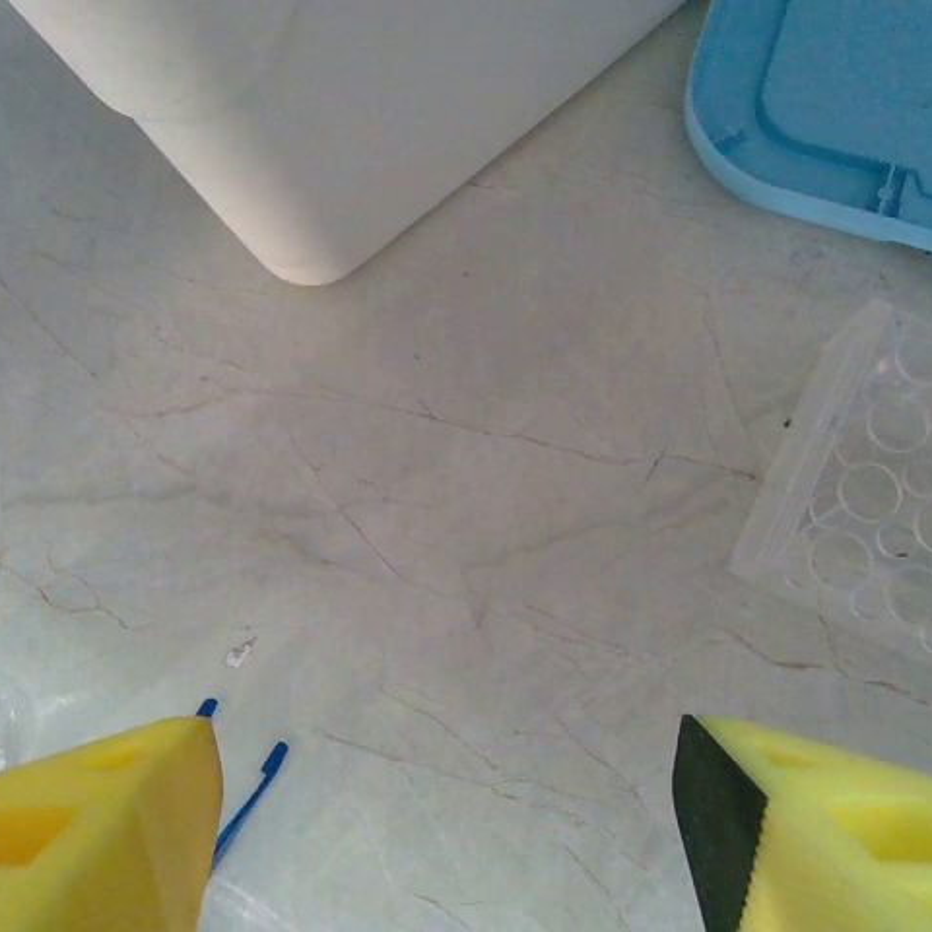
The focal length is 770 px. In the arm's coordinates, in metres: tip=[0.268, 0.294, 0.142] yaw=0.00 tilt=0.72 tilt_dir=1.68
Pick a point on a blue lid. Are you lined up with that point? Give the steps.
Blue lid: pixel (903, 121)
Going straight down, the gripper lands at: (488, 705)
Error right in the image ≈ 0.132 m
Error up in the image ≈ 0.171 m
Image right, in the arm's axes = (cos(yaw), sin(yaw)) = (cos(0.00), sin(0.00)) = (1.000, 0.000)
Image up, in the arm's axes = (-sin(yaw), cos(yaw)) = (0.000, 1.000)
Move = error right · image right + error up · image up = 0.132 · (1.000, 0.000) + 0.171 · (0.000, 1.000) = (0.132, 0.171) m
New position = tip + move = (0.268, 0.294) + (0.132, 0.171) = (0.400, 0.465) m
Distance to move = √(0.132² + 0.171²) = 0.216 m
Lined up (within 0.02 m)? 0.216 ≥ 0.02, so no
